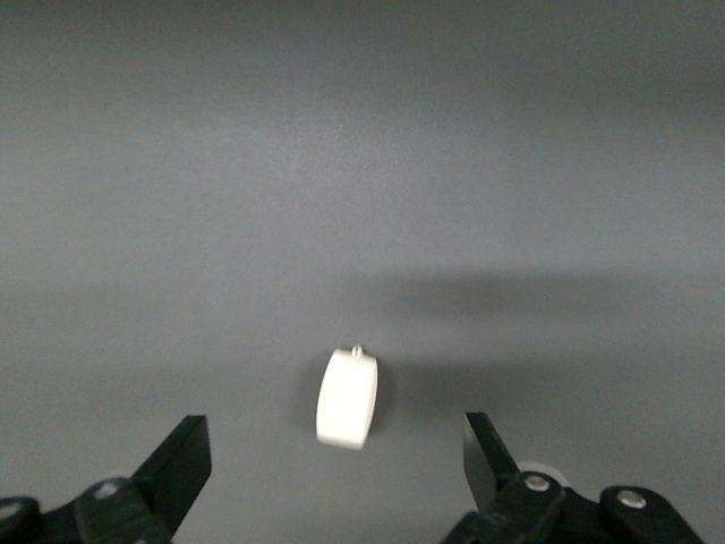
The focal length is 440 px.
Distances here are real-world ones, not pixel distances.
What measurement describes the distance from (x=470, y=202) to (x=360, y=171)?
79 millimetres

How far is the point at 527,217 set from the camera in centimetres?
30.3

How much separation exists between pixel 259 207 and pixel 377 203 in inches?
3.32

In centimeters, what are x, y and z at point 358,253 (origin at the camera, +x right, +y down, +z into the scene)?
(-0.5, -1.7, 31.4)

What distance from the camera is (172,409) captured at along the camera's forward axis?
0.34 metres

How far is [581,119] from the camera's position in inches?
11.51

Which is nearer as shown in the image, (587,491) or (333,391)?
(333,391)

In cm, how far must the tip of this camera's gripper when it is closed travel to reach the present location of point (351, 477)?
19.4

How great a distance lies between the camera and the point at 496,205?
0.30 metres

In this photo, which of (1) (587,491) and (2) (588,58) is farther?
(1) (587,491)

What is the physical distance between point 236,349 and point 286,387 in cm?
4.7

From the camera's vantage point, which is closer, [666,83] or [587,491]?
[666,83]

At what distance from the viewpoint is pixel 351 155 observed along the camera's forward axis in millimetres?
306

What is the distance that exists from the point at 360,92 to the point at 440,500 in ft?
1.00

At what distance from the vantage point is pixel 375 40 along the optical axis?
295 millimetres

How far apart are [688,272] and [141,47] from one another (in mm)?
412

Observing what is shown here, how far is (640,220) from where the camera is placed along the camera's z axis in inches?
11.72

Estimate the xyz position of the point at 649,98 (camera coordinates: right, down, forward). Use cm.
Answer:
(18.8, -11.8, 28.8)

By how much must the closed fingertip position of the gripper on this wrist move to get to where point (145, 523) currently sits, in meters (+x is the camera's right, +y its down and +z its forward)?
(-0.035, -0.012, -0.075)

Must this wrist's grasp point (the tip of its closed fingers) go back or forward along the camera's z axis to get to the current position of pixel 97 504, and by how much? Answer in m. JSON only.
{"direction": "back", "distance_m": 0.063}

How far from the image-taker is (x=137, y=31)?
12.00 inches

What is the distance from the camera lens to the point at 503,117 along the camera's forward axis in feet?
0.97

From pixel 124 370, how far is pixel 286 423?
0.13m

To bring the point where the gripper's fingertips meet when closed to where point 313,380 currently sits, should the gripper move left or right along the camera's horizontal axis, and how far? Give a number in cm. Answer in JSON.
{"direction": "left", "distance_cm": 2.9}

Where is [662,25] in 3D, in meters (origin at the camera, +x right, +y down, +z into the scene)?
(0.192, -0.163, 0.282)
